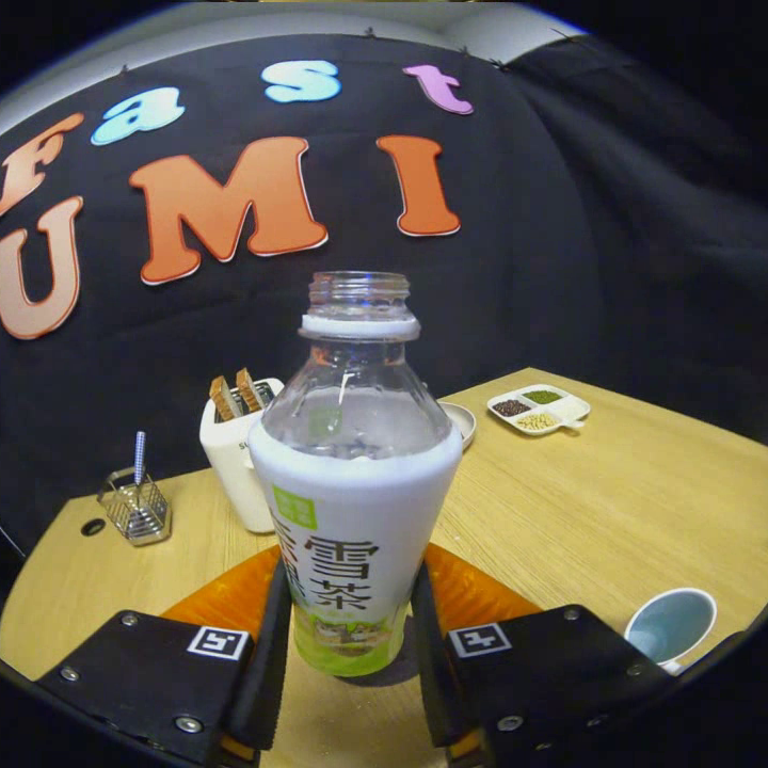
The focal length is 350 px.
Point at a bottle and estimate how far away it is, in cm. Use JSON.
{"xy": [354, 438], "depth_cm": 7.9}
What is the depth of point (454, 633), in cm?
6.8
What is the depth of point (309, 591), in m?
0.102
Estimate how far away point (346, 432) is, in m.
0.080
